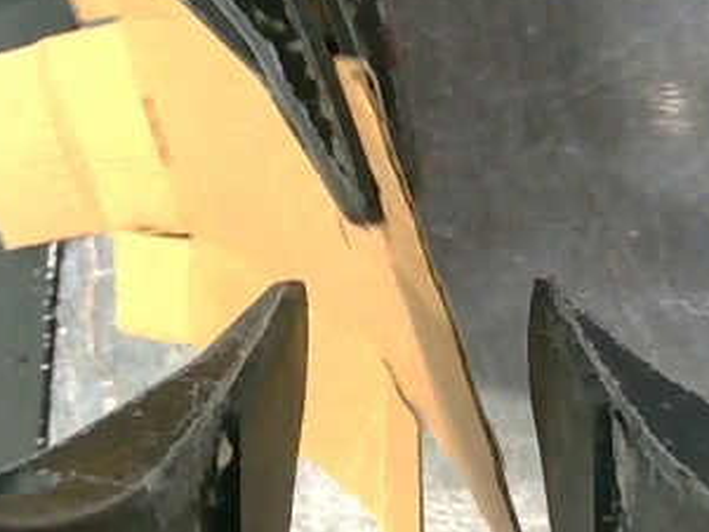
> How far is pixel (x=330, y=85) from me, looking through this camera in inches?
4.9
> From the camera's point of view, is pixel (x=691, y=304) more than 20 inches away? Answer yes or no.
no
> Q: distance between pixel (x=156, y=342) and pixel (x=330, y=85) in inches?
11.7
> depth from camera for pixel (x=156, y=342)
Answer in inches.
16.0
